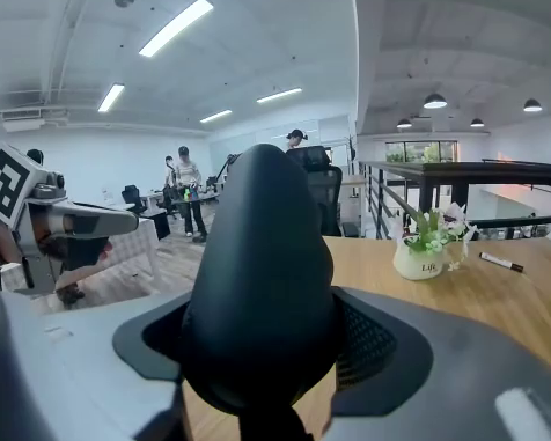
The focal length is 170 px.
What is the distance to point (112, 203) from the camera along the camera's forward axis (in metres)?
3.442

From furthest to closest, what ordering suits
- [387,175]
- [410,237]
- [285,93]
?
[387,175]
[285,93]
[410,237]

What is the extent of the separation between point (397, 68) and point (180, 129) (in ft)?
20.667

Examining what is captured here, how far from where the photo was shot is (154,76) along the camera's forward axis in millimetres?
2632

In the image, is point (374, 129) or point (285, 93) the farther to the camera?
point (374, 129)

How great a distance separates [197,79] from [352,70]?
3961 mm

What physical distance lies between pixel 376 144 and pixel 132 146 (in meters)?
7.888

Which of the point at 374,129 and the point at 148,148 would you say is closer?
the point at 148,148

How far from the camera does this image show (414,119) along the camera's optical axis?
4191 mm

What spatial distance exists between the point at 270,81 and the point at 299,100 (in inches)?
39.40

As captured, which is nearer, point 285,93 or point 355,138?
point 285,93

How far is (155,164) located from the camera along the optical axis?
4.438 metres

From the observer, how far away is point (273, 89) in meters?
4.188

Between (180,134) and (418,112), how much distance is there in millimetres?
8003

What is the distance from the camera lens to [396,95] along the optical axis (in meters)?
3.820

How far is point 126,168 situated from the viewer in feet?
12.095

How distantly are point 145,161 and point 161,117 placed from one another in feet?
4.613

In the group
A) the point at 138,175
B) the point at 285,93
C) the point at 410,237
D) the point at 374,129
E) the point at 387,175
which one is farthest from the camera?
the point at 387,175

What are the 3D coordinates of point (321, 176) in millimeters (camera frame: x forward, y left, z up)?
(1264, -347, 328)

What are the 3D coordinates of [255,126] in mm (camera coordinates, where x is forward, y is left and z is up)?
(5023, 636, 2973)

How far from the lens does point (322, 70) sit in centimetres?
347.1

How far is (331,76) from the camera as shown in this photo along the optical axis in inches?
142.13

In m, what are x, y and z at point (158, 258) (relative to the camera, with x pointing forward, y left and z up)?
(2.221, 1.685, -0.586)
